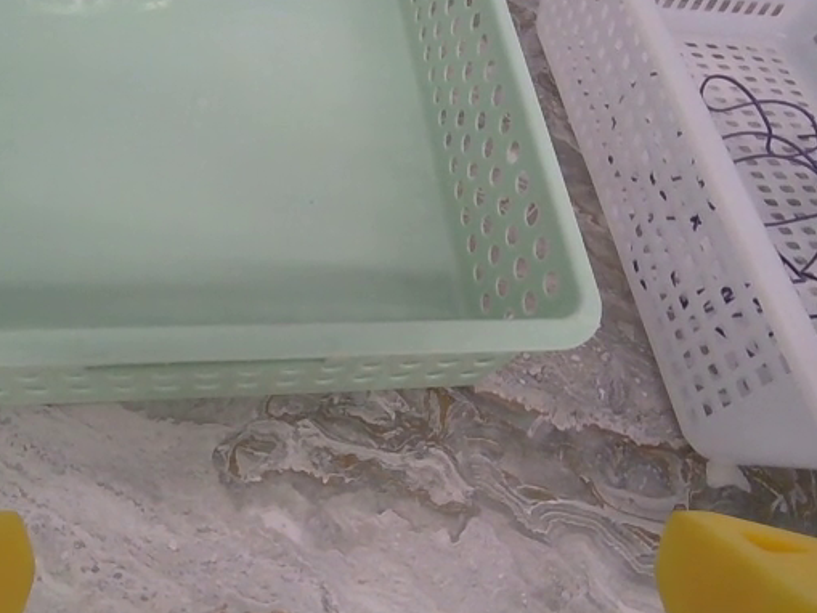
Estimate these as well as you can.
To reach the teal basket at (x=130, y=161), the white basket at (x=652, y=8) would have to move horizontally in the image, toward the left.
Looking at the image, the white basket at (x=652, y=8) is positioned relative to the teal basket at (x=130, y=161) in this vertical direction: up.
